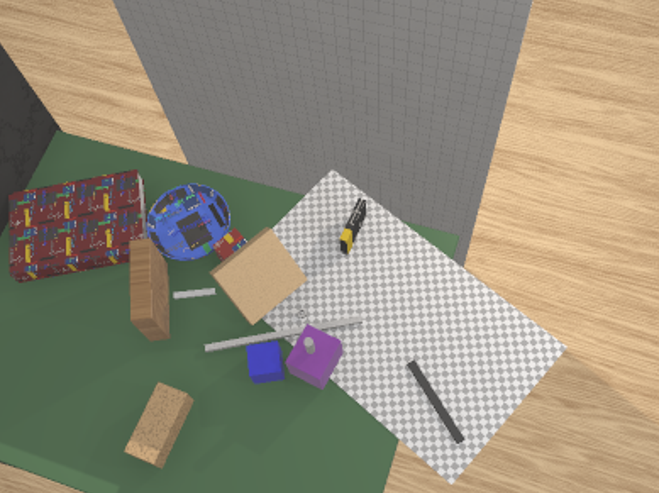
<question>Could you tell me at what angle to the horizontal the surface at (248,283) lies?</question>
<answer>around 40°</answer>
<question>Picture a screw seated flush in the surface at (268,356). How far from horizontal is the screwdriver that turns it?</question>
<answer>around 89°</answer>
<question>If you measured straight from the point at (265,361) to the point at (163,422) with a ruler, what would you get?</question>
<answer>around 165 millimeters</answer>
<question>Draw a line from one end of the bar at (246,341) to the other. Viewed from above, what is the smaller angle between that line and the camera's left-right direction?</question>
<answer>around 10°</answer>
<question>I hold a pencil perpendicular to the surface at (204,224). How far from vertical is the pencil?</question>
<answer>around 0°</answer>
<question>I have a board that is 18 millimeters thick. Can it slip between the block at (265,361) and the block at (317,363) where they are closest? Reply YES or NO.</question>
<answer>NO</answer>
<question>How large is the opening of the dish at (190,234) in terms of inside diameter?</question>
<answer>around 131 millimeters</answer>
